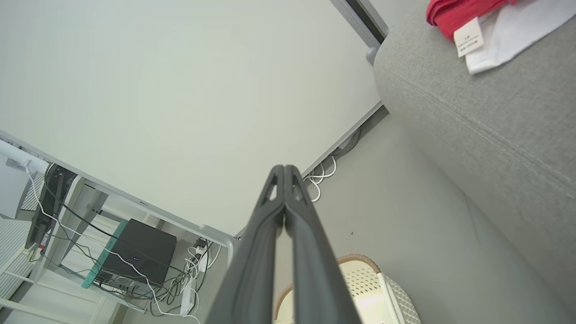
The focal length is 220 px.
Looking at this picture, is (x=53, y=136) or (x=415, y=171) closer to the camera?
(x=415, y=171)

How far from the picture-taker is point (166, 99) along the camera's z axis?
66.6cm

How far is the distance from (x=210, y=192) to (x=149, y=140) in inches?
11.63

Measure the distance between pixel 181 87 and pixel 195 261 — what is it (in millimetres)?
1159

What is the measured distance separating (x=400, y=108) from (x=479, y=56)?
0.484 ft

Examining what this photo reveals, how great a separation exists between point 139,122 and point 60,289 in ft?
6.867

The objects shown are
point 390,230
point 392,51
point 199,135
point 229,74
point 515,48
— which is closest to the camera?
point 515,48

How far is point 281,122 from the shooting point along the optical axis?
29.38 inches

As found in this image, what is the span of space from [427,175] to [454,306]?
0.293m

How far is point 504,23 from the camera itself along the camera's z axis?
0.597 feet

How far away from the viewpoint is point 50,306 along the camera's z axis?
164.0 centimetres

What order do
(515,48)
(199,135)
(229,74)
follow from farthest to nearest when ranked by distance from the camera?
(199,135), (229,74), (515,48)

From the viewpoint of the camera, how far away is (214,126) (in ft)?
2.391

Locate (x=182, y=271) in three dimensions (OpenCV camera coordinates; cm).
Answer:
(-74.1, 79.2, 152.9)

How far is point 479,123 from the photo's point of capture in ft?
0.633

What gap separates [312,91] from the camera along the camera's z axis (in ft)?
2.299

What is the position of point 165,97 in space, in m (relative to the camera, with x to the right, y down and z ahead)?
(-0.368, -0.190, 0.662)

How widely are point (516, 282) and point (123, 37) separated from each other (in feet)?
3.272

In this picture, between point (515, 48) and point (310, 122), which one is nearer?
point (515, 48)

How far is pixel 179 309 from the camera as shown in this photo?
1259 mm

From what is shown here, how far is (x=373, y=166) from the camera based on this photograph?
720 mm

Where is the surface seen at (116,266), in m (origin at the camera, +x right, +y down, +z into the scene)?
(-1.244, 0.780, 1.552)

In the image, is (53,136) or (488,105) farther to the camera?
(53,136)
